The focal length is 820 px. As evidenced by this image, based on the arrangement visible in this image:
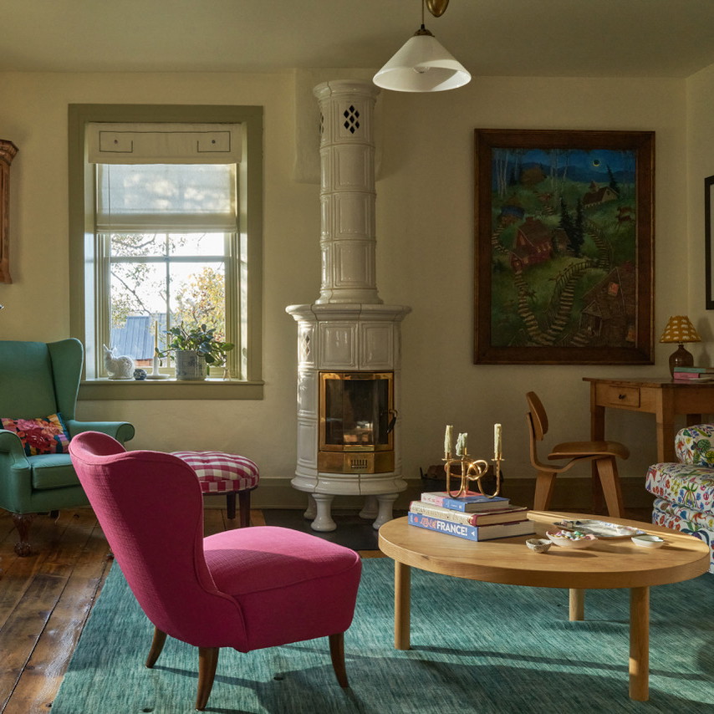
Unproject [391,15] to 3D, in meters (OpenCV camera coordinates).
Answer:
(0.18, -1.78, 4.29)

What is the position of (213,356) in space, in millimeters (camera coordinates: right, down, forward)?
(-917, -3, 5246)

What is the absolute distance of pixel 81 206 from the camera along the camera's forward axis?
5133 millimetres

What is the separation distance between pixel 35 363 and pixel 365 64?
8.79 feet

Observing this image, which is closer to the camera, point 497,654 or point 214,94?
point 497,654

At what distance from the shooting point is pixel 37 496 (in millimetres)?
4102

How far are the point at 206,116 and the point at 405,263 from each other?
1.55 m

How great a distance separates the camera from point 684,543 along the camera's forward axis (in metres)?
2.59

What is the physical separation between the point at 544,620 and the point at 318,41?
3336mm

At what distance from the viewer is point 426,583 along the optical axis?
3.52 meters

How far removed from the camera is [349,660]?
8.68 ft

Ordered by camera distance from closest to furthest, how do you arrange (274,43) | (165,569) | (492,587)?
(165,569), (492,587), (274,43)

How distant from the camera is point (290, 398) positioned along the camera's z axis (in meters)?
5.22

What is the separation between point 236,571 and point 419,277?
127 inches

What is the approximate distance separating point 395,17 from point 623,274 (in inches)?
86.8

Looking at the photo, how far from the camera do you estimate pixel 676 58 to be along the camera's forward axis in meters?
4.94

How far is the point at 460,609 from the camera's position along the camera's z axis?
3174 mm

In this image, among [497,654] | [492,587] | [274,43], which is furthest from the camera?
[274,43]

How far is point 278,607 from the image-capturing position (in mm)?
2297

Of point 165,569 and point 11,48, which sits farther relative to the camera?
point 11,48

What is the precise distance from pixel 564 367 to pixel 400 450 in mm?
1341

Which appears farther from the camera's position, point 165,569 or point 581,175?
point 581,175

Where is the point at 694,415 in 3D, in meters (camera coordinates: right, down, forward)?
(1.98, 0.34, 4.80)
